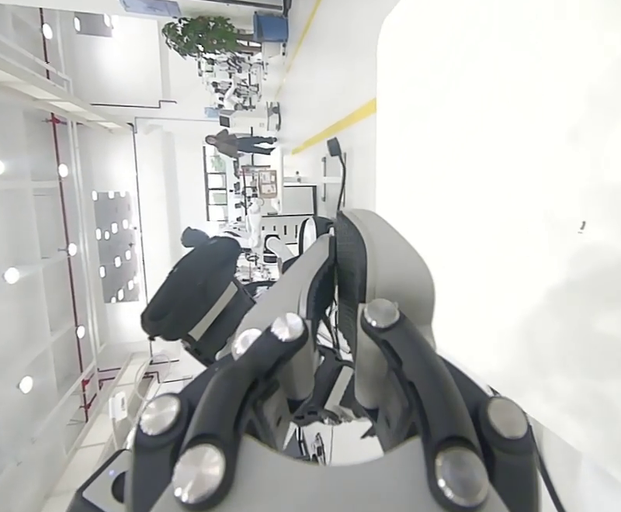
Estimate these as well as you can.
> Between the point at (472, 52) and the point at (379, 2), how much farther out is the latter? No need to be exact.
1735 mm
> What's the depth of the point at (46, 480) in this frame? No need to be exact.
5509 mm
> Depth estimate for the point at (12, 495), please. No need to be exact.
5057 mm
> Where along the depth axis is the point at (580, 16), counting from the camera? No need to be exact.
272 mm
> Need the farther of the point at (532, 118) and the point at (452, 374) from the camera.
the point at (532, 118)
